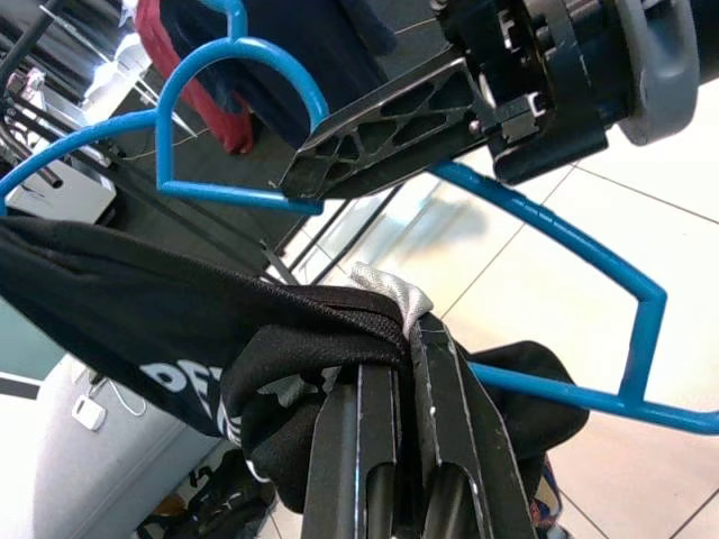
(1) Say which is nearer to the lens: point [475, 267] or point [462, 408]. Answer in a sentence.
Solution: Point [462, 408] is nearer.
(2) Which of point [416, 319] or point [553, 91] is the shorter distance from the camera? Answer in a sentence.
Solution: The closer one is point [416, 319].
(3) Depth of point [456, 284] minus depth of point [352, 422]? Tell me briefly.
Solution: Around 99.4 cm, I think.
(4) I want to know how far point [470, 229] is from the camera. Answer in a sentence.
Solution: The camera is 111.4 cm from point [470, 229].
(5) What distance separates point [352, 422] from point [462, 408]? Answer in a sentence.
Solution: They're about 1.8 cm apart.
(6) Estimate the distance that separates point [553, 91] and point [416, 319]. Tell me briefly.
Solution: roughly 7.0 cm
